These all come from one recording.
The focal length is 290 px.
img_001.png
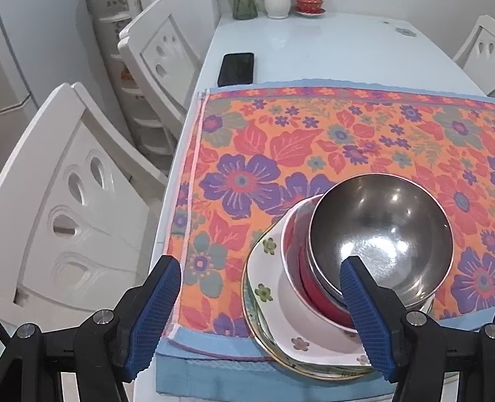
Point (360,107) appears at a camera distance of 49.9 cm.
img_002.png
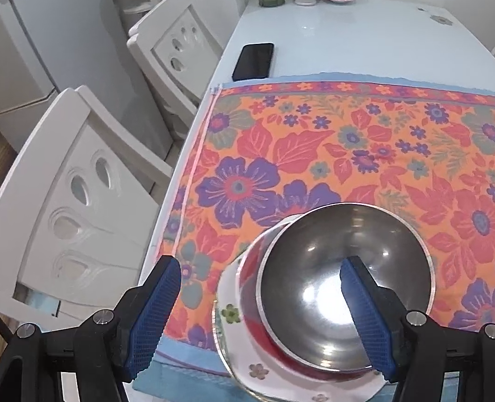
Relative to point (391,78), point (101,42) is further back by 42.1 cm.
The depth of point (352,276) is 10.3 cm.
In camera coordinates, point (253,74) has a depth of 55.1 cm.
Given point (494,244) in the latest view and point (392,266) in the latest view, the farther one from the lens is point (494,244) in the latest view.
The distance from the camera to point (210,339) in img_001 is 27.2 cm.
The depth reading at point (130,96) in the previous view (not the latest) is 115.9 cm.
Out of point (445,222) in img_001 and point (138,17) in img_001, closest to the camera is point (445,222) in img_001.
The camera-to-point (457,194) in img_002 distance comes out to 31.9 cm.
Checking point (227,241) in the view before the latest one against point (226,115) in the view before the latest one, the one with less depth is point (227,241) in the view before the latest one.
